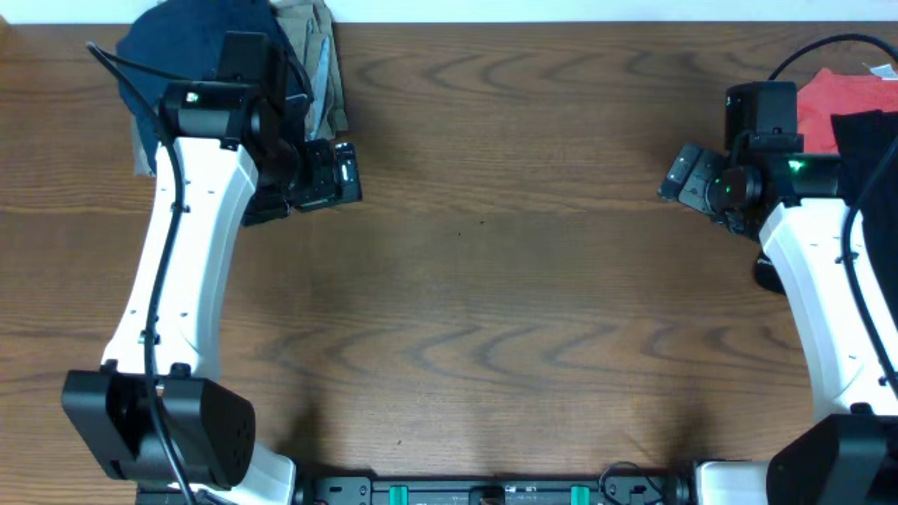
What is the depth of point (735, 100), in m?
0.608
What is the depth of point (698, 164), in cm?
70.9
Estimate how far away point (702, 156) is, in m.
0.708
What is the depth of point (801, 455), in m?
0.442
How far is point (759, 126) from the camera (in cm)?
57.9
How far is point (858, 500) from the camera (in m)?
0.416
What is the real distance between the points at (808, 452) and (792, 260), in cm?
14.8
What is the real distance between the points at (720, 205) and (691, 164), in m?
0.090
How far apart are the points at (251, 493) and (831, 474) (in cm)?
46.6
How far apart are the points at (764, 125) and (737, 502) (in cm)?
34.9
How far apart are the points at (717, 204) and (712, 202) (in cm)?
2.3
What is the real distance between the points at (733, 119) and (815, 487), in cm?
34.0
